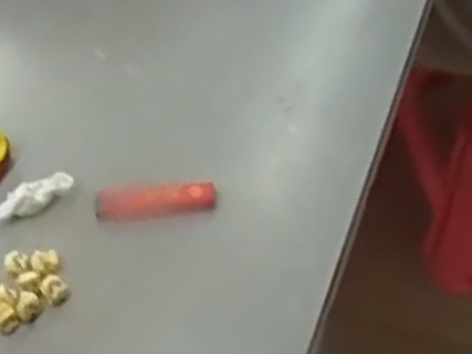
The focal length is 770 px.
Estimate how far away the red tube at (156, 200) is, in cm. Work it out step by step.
Opposite edges: (95, 206), (216, 196)
Real size ≈ 8.2 cm
Apparent size = √((216 - 95)² + (206 - 196)²) = 121 px
Distance = focal length · real size / apparent size = 770 · 8.2 / 121 = 52.2 cm
